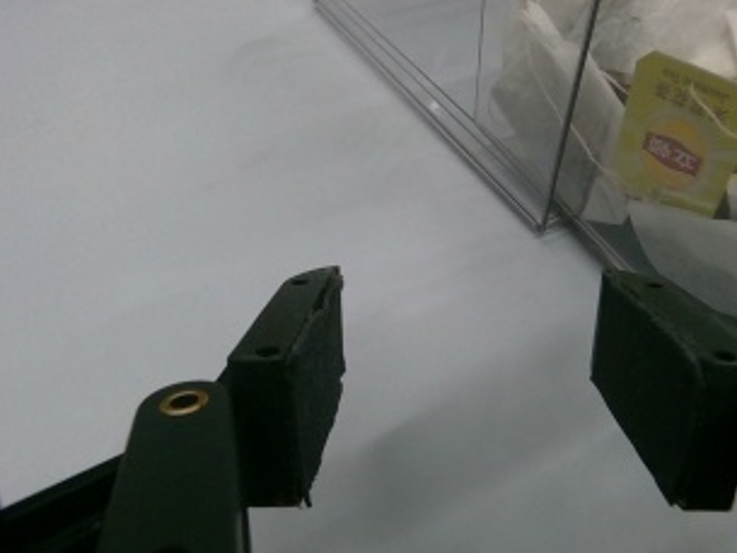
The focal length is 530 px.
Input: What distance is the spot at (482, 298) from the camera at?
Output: ~14.5 cm
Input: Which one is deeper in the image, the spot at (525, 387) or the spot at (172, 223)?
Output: the spot at (172, 223)
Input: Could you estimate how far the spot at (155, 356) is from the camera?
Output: ~14.2 cm
